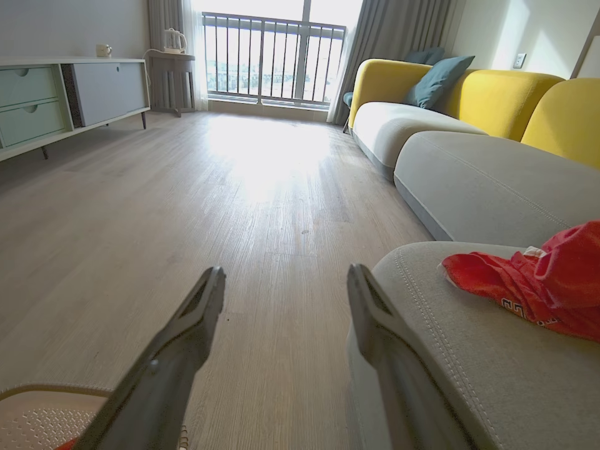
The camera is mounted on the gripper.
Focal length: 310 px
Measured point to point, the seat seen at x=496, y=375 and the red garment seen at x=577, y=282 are 112 mm apart.
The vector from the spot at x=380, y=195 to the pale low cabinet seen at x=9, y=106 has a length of 1683 mm.
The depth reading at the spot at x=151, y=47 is 3049 mm.
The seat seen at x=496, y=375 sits 282 mm from the camera.
